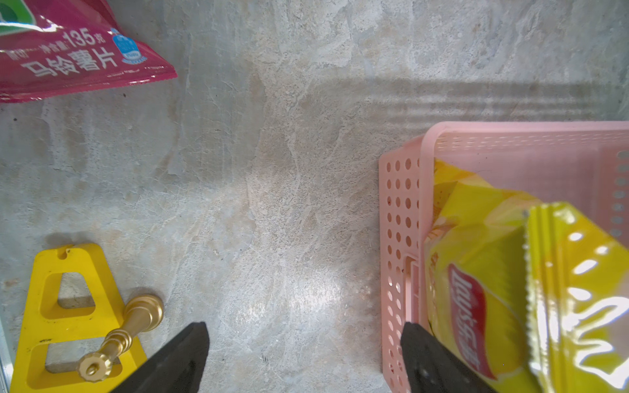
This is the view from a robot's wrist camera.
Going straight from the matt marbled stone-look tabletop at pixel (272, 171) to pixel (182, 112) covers 9.0 cm.
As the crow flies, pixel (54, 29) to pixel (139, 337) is 21.8 cm.
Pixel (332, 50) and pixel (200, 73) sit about 12.3 cm from each other.
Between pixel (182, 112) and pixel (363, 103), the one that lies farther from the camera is pixel (363, 103).
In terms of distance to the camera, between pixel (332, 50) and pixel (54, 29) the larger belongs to pixel (332, 50).
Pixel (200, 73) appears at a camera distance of 19.2 cm.
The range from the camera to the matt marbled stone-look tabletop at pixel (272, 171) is 21.1 cm.
